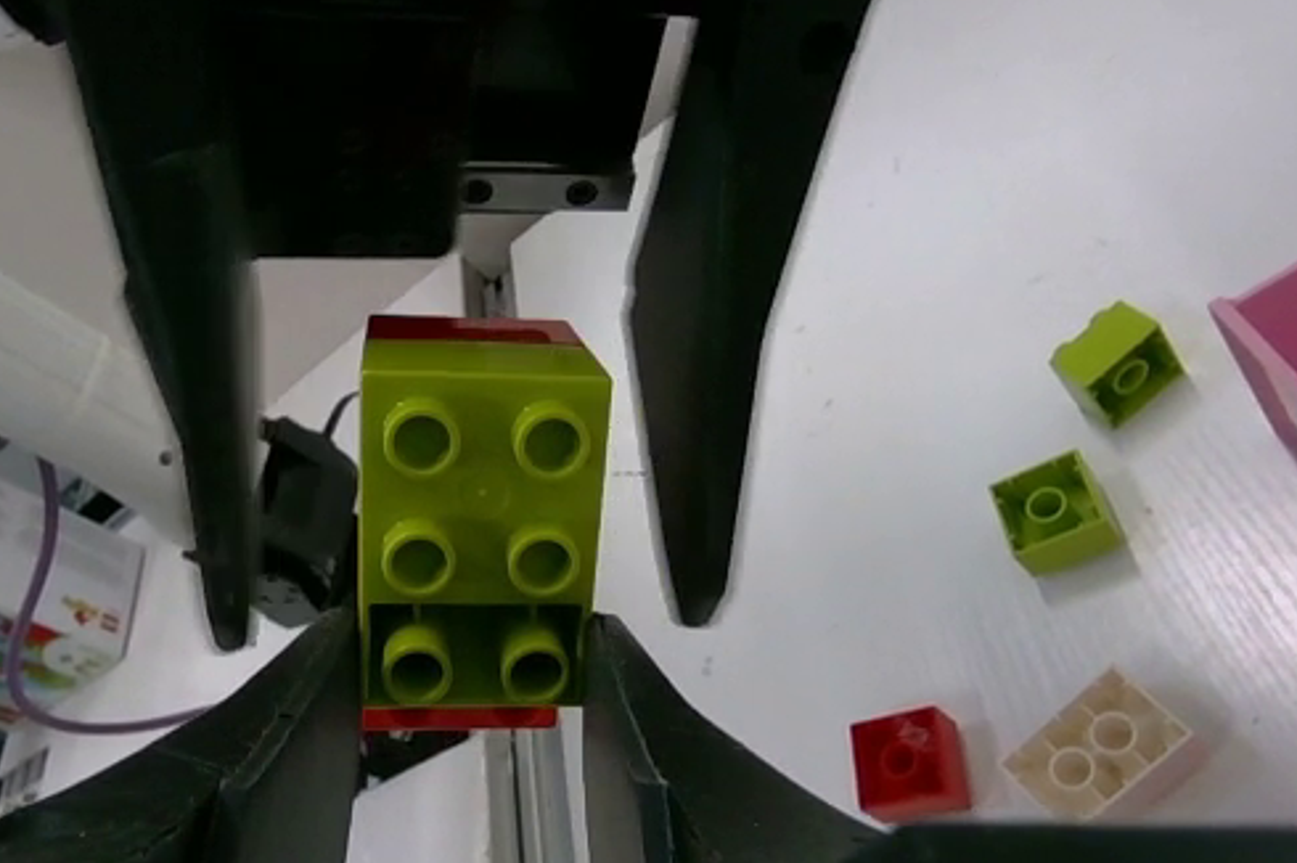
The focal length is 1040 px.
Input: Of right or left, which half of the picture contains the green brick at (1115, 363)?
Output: right
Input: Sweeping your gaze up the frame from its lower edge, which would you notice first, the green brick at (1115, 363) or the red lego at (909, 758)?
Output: the red lego
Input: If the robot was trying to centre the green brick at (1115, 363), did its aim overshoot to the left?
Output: yes
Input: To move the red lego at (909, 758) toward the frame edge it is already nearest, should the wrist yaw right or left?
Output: left
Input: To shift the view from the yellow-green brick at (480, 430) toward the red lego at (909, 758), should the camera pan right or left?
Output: right
